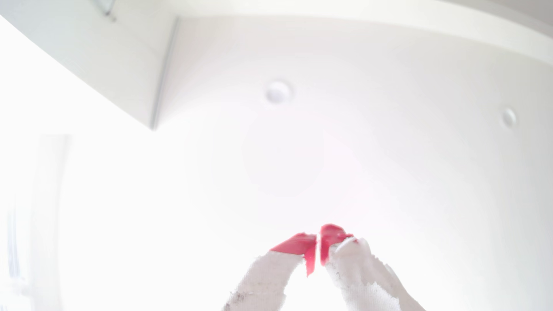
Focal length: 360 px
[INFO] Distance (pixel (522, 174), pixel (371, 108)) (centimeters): 20.7
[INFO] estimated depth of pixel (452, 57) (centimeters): 35.7
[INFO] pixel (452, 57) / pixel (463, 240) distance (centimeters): 20.8
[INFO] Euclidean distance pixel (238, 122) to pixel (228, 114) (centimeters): 1.4
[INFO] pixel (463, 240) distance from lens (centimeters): 33.3
